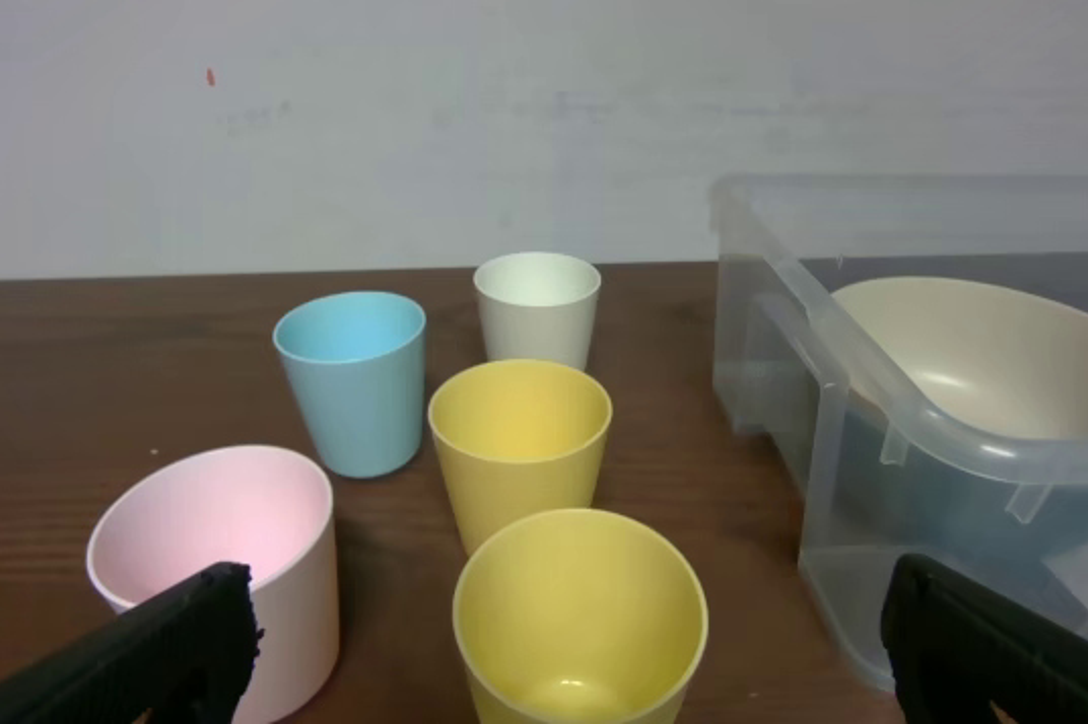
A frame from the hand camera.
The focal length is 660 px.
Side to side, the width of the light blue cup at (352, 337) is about 7 centimeters.
